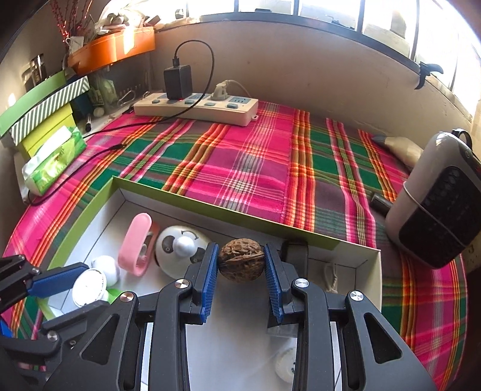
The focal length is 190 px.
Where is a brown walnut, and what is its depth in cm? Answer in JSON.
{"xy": [242, 260], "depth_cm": 10.5}
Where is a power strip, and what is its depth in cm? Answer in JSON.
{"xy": [196, 109], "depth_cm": 28.2}
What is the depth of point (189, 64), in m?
0.371
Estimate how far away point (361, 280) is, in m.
0.116
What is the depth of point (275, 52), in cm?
30.2
